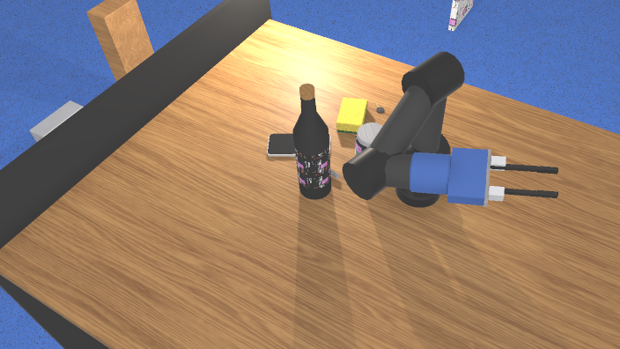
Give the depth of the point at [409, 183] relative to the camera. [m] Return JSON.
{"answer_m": 0.9}

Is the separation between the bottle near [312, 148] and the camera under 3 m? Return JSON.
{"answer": true}

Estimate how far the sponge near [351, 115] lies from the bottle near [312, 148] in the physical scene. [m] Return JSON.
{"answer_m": 0.3}

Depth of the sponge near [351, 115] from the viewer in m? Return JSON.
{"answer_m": 1.4}

